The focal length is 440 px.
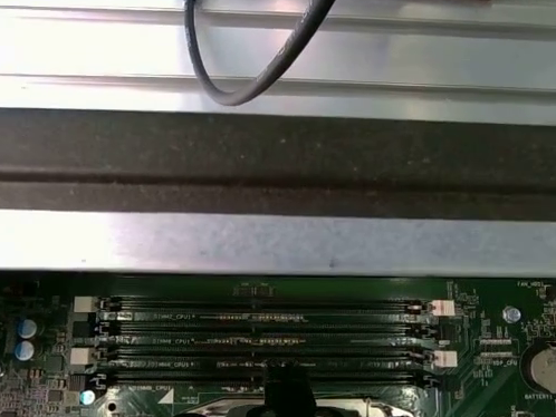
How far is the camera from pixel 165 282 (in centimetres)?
19.6

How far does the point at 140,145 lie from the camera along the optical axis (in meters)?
0.051

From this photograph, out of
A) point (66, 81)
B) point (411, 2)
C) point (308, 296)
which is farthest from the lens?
point (411, 2)

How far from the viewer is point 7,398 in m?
0.180

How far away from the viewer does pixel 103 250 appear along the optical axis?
0.050 m

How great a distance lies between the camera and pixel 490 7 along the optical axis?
27.2 cm

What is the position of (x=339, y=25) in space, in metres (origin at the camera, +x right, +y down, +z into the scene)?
(0.036, -0.106, 0.262)

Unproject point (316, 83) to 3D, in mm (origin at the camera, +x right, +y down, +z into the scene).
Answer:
(21, -70, 252)

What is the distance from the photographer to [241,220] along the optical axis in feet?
0.169

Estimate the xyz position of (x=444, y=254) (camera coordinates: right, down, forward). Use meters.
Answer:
(0.020, 0.006, 0.053)

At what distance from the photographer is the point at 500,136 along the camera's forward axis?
5.5 cm

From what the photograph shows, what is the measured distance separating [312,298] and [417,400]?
0.214 ft

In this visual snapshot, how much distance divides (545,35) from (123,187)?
0.988 ft

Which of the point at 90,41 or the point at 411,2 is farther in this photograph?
the point at 411,2

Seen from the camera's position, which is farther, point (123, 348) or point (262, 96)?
point (262, 96)

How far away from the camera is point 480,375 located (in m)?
0.199

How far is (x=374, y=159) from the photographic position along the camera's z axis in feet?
0.172

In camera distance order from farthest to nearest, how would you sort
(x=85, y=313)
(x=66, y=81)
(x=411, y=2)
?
(x=411, y=2) → (x=66, y=81) → (x=85, y=313)

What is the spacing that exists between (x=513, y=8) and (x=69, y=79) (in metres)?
0.261

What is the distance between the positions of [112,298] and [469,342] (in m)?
0.163

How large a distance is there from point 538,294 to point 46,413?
0.229 metres

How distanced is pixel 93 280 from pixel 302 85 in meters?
0.150

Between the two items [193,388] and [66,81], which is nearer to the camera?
[193,388]
